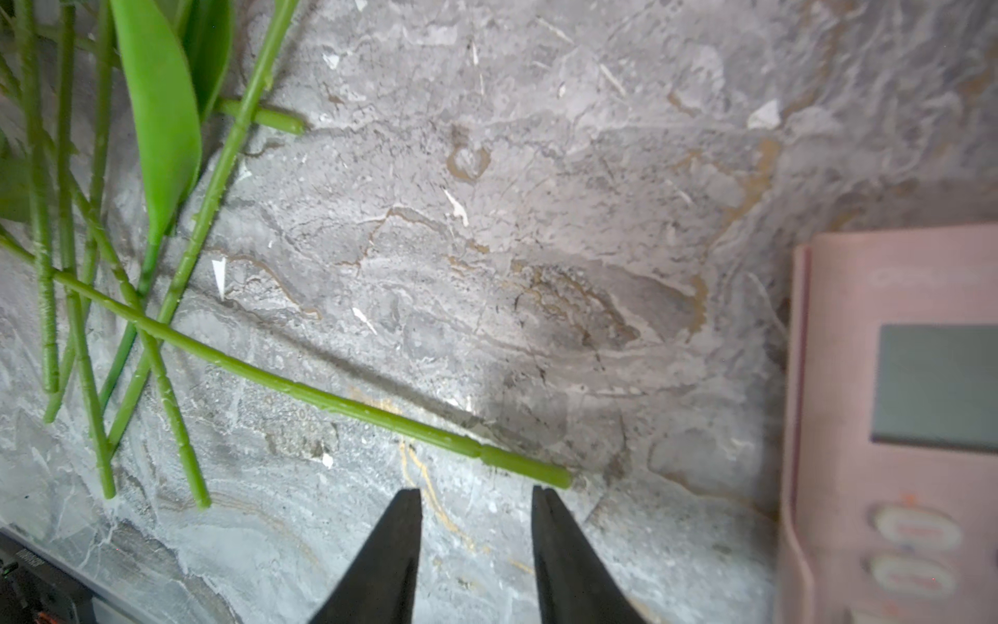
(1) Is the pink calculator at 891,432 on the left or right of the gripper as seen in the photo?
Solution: right
